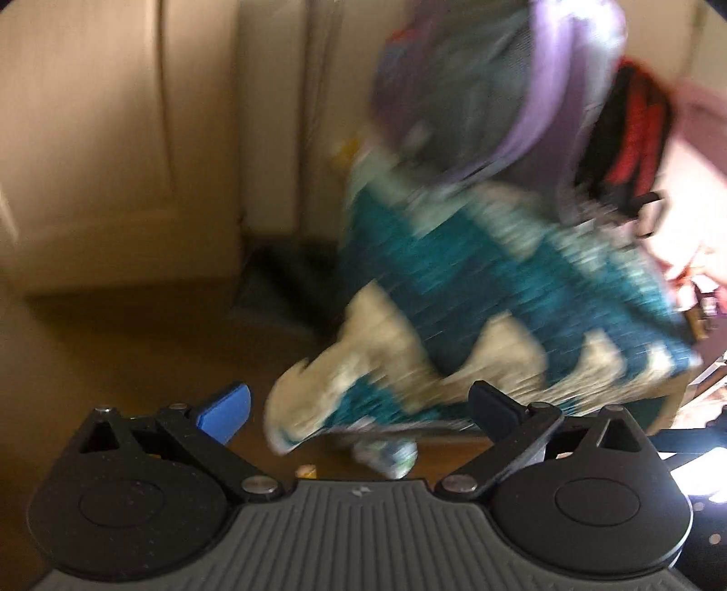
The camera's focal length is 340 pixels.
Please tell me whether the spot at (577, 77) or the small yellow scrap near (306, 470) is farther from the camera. the small yellow scrap near (306, 470)
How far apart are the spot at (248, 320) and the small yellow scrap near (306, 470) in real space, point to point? approximately 36.0 cm
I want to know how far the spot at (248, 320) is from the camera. approximately 74.8 cm
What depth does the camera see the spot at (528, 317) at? approximately 35.0 cm
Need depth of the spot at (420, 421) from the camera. approximately 43.2 cm
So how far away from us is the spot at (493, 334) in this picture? approximately 32.6 cm
